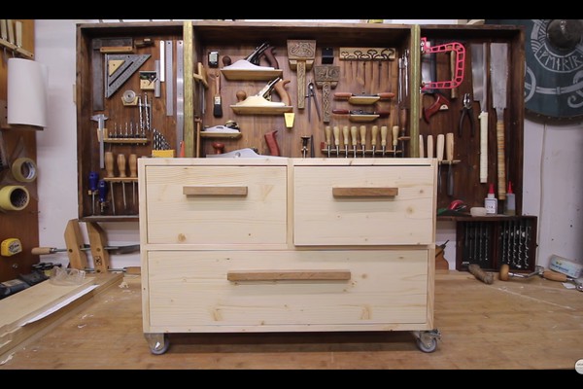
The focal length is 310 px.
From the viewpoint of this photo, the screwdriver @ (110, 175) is 1.2 meters away.
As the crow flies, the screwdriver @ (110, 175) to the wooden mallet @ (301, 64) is 0.9 meters.
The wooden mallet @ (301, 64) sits 1.2 meters from the camera.
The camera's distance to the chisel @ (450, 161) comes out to 1.3 meters.
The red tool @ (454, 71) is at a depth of 1.3 meters.
